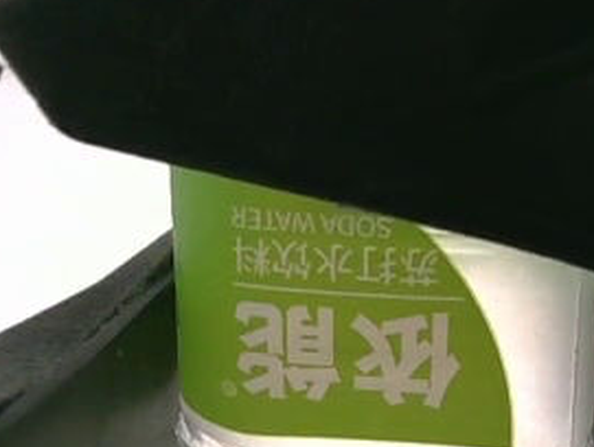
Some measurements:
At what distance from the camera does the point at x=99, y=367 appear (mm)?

90

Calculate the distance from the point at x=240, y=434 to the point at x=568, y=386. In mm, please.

40

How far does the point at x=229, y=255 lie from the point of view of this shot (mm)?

102

